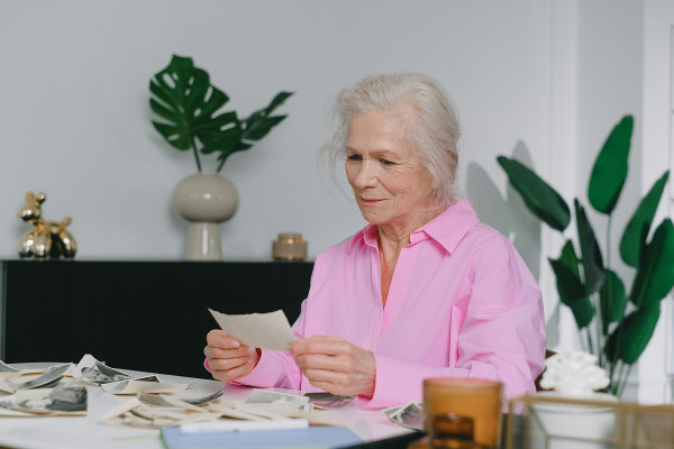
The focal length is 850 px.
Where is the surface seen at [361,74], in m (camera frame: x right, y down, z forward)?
(0.11, -0.71, 4.03)

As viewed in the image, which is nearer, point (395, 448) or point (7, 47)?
point (395, 448)

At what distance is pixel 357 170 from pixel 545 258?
3065mm

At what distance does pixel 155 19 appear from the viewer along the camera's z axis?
3400 millimetres

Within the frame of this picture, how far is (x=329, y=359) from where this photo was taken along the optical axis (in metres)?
1.38

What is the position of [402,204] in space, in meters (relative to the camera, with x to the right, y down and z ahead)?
(0.14, -0.04, 1.85)

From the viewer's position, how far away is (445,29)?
437 centimetres

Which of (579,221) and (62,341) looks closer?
(62,341)

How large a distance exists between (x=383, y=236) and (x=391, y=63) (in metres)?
2.36

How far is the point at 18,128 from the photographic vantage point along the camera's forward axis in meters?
3.06

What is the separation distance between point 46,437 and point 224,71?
8.62ft

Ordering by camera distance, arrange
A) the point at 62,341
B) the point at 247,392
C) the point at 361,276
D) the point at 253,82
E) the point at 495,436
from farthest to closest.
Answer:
1. the point at 253,82
2. the point at 62,341
3. the point at 361,276
4. the point at 247,392
5. the point at 495,436

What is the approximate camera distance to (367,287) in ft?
6.17

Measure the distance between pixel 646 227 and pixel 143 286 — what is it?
2.31 meters

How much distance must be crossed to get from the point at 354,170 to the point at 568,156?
10.3 ft

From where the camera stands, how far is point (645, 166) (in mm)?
4320

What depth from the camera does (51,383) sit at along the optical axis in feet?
5.11

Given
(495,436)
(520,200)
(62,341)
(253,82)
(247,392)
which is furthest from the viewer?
(520,200)

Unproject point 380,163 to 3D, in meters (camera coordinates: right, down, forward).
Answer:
(0.09, -0.13, 1.84)

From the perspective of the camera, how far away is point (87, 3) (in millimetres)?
3215

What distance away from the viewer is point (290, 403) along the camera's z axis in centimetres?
135

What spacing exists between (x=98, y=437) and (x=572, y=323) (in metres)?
4.01

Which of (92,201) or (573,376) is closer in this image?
(573,376)
